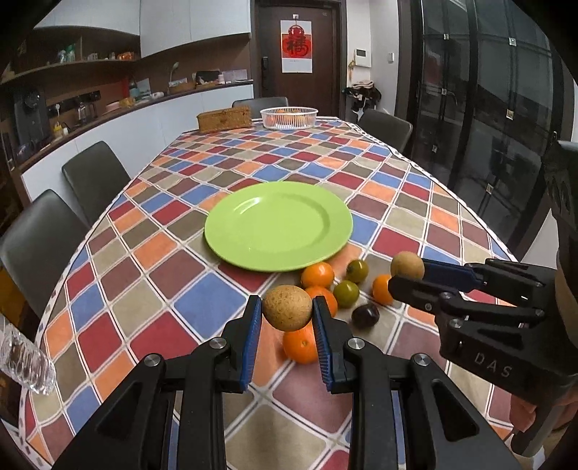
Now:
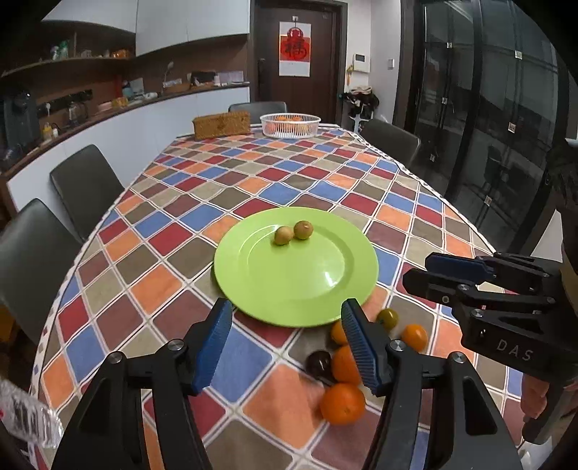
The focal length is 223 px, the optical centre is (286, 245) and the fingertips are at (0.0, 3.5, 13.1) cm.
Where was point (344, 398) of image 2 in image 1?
[302, 329]
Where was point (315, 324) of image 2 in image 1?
[289, 269]
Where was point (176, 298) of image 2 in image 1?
[171, 256]
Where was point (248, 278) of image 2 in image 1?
[233, 236]
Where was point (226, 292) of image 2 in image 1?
[214, 248]
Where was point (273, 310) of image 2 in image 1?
[253, 260]
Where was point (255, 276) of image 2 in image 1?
[240, 235]
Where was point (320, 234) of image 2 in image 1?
[302, 202]
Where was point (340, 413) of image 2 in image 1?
[298, 344]
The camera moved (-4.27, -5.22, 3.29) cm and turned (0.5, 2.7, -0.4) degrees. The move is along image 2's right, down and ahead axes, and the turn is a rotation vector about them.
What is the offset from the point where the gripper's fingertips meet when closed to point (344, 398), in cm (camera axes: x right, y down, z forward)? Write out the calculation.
In image 1: (302, 329)
Lens distortion: too large to triangulate
Estimated depth ≈ 14.7 cm
Right of the camera ≈ 4.7 cm
Down from the camera ≈ 12.5 cm
Offset = (right, down, depth) - fingertips = (4.7, 12.5, 14.7) - (0.0, 3.5, 13.1) = (4.7, 9.0, 1.6) cm
Between the fingers? no
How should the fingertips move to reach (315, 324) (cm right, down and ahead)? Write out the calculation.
In image 1: (289, 269)
Lens distortion: too large to triangulate
Estimated depth ≈ 21.8 cm
Right of the camera ≈ 3.0 cm
Down from the camera ≈ 8.1 cm
Offset = (right, down, depth) - fingertips = (3.0, 8.1, 21.8) - (0.0, 3.5, 13.1) = (3.0, 4.6, 8.7) cm
Between the fingers? no
